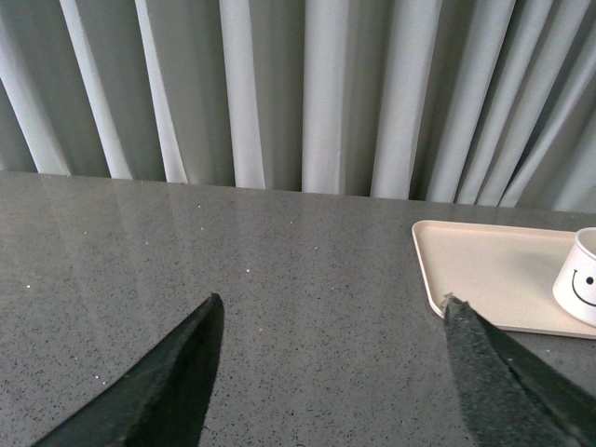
(1) I want to know how far point <421, 50> is from the plate located at <484, 270>. Report lengths in cm. Return JSON.
Solution: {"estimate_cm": 32.9}
(2) is the plate located at <484, 270> behind point <481, 231> depth-wise
Return JSON.
Solution: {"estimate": false}
(3) Camera-to-point <326, 304> range (cm)? Return JSON.
Solution: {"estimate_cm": 44.4}
(4) Which lies at the greater depth: point <511, 270> or point <59, 355>? Return JSON.
Solution: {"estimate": "point <511, 270>"}
(5) Tell me how far into the scene point <305, 26> sits, measured from the camera. Report lengths in cm. Return JSON.
Solution: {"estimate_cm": 55.2}
(6) I want to know how far point <418, 110> is from the camera. Report lengths in cm. Return JSON.
Solution: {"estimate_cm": 59.9}
(7) Find the depth of point <421, 50>. Report lengths in cm. Return JSON.
Solution: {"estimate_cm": 54.2}
(8) Any idea how far point <305, 26> is from point <418, 110> (cm)? Return JSON.
Solution: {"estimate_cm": 21.9}
